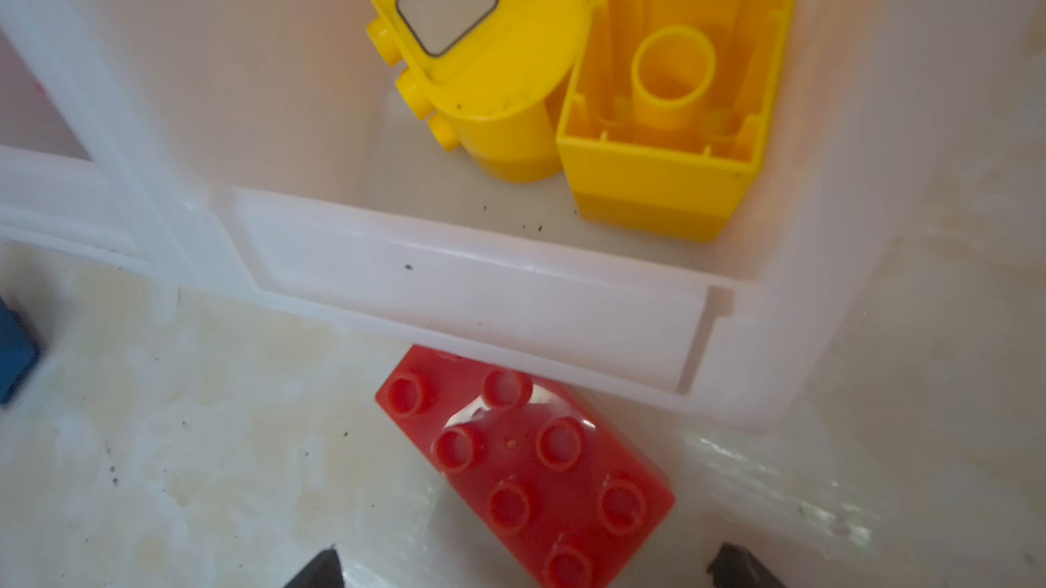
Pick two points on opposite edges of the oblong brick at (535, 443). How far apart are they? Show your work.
True span ~ 3.2 cm
Endpoints: (471, 508), (580, 399)
Apparent span = sqrt((580 - 471)**2 + (508 - 399)**2) = 154 px
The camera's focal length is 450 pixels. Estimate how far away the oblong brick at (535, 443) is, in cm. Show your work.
Depth = focal length * true span / apparent span = 450 * 3.2 / 154 = 9.4 cm
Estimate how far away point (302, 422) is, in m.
0.132
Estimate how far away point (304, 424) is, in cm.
13.1
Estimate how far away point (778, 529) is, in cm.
9.8
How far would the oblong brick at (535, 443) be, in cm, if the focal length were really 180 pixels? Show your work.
Depth = focal length * true span / apparent span = 180 * 3.2 / 154 = 3.7 cm
